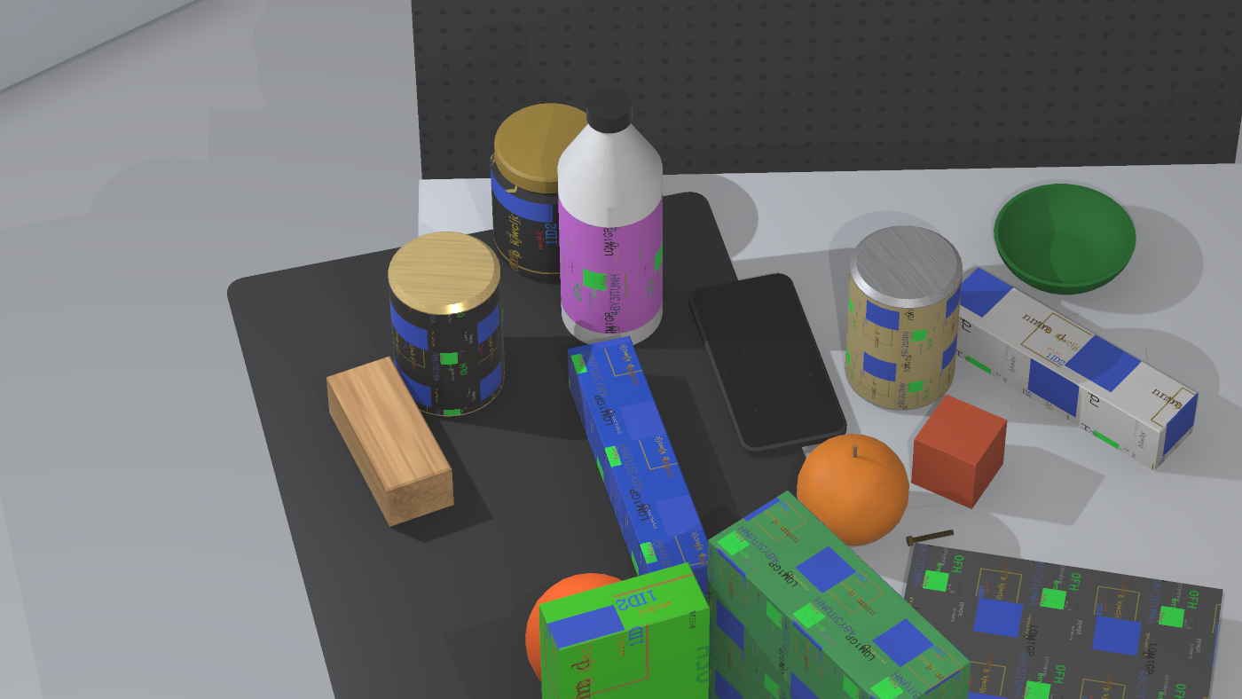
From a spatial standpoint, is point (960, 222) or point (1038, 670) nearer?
point (1038, 670)

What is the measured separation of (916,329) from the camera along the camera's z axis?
2.734 m

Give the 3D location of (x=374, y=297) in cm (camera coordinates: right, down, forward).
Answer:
(-16.9, -3.6, 286.9)

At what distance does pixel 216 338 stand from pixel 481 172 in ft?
1.687

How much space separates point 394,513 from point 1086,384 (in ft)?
1.526

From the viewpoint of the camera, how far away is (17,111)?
3.881 m

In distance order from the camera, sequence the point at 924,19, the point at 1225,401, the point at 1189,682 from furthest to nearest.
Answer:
the point at 924,19, the point at 1225,401, the point at 1189,682

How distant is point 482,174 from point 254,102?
2.214ft

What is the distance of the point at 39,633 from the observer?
347.1 cm

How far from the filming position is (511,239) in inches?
112.44

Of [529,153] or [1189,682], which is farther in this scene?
[529,153]

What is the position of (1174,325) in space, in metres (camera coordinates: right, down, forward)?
(0.378, -0.017, 2.848)

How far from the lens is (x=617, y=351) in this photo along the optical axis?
278.0cm

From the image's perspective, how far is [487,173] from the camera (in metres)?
3.259

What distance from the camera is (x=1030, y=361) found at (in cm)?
277.9

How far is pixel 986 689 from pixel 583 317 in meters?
0.407

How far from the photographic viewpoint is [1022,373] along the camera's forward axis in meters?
2.794

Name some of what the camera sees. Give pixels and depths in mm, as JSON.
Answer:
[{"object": "block", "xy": [389, 441], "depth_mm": 2731}, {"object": "bowl", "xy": [1065, 238], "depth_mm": 2898}]
